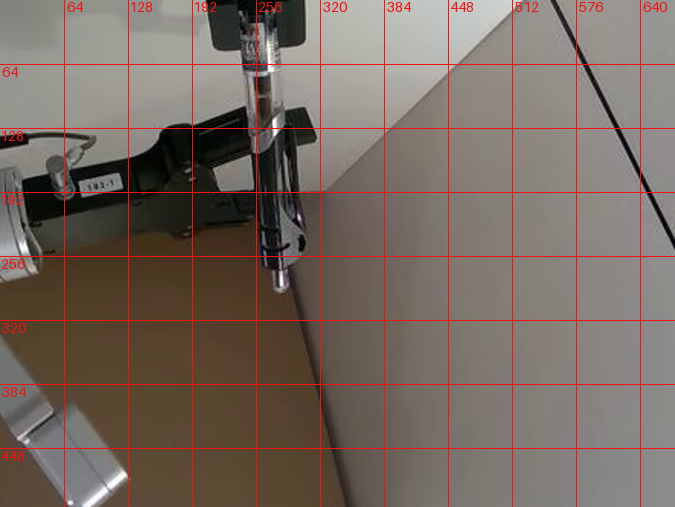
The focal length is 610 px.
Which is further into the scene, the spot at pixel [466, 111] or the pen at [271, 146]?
The spot at pixel [466, 111] is further.
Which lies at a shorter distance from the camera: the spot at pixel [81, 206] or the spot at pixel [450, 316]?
The spot at pixel [81, 206] sits closer.
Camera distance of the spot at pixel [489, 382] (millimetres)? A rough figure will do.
Around 656mm.
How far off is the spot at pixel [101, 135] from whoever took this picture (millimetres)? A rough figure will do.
The camera is 619mm from the spot at pixel [101, 135].
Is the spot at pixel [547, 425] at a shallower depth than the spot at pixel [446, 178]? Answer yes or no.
yes
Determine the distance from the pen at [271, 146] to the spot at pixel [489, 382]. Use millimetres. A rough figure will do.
About 540mm apart.
